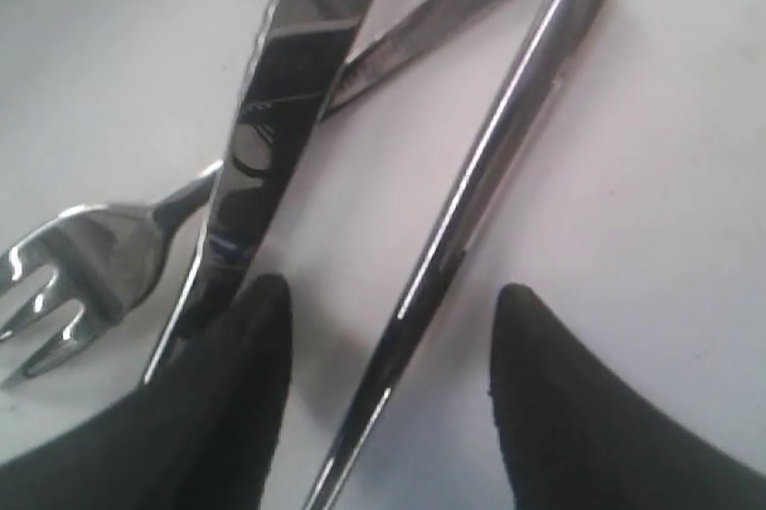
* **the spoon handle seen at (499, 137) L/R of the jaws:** Right.
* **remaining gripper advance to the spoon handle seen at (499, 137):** 16 millimetres.
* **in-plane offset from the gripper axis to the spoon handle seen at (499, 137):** Right 21 millimetres, up 41 millimetres.
